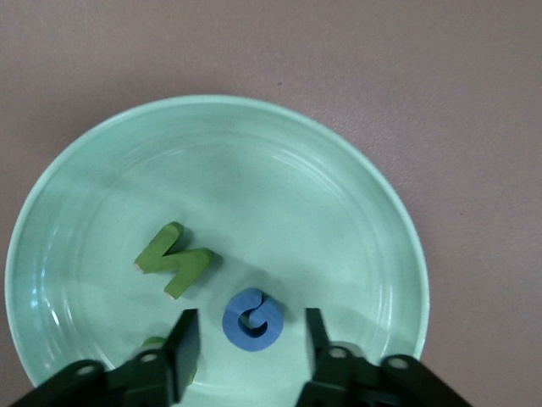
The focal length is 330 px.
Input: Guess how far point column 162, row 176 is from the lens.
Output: 163 mm.
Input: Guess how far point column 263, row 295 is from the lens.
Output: 173 mm.
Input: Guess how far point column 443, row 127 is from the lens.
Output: 161 mm.
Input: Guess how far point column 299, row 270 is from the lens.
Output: 171 mm.
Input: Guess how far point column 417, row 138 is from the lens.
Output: 162 mm.
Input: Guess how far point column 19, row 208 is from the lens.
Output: 171 mm.
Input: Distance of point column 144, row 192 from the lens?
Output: 165 mm.
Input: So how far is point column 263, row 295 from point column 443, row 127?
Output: 125 mm.
